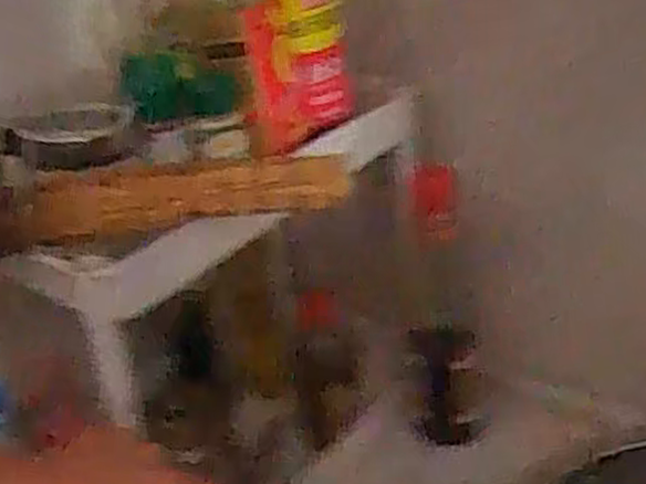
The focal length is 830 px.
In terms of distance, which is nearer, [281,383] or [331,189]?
[331,189]

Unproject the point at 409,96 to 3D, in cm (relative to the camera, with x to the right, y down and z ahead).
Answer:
(6.9, -11.7, 66.3)

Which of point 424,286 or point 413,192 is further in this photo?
point 424,286

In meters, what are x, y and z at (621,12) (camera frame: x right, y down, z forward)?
(0.233, -0.180, 0.646)

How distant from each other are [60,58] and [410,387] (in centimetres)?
41.6

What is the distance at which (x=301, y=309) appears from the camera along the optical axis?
728mm

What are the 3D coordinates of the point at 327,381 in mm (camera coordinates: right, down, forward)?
(4, 122, 749)

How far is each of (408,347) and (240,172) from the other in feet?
1.012

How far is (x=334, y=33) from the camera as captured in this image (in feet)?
2.013

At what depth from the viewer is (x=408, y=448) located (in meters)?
0.749

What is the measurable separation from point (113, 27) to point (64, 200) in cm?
25.6

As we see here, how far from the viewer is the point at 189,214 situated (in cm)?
50.4

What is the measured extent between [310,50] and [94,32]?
198 mm

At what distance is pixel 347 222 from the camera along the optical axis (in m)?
0.675

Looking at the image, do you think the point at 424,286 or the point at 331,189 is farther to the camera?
the point at 424,286

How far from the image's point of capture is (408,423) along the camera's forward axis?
2.456 feet

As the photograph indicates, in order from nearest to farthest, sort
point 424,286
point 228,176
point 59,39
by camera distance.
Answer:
point 228,176 < point 59,39 < point 424,286

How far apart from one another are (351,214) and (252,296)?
122 millimetres

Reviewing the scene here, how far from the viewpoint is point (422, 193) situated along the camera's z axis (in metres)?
0.654

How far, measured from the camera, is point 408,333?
74.1 centimetres

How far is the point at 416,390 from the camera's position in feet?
2.436

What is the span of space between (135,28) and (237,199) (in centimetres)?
25.8

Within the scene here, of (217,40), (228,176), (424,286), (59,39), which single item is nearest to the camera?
(228,176)
